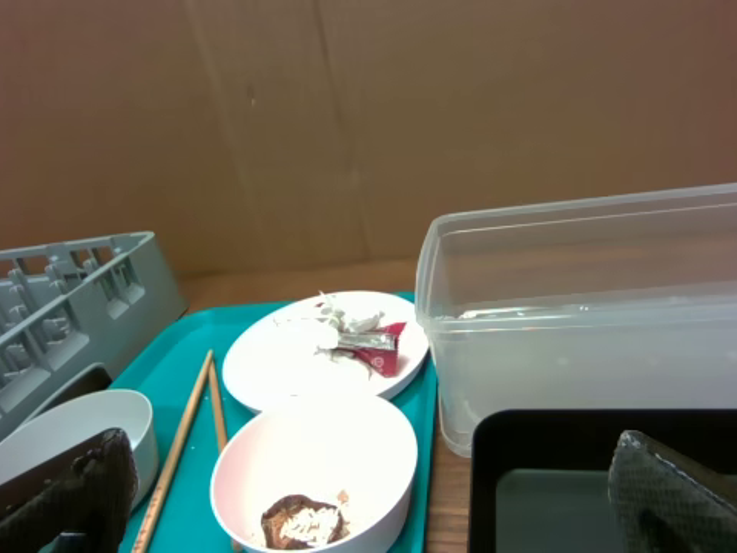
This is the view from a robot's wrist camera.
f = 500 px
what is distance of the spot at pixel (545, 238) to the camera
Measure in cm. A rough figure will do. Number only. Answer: 43
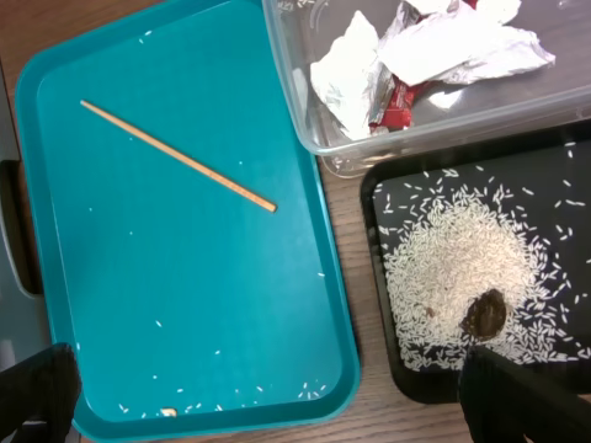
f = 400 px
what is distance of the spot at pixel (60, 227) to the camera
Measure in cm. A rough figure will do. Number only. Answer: 41
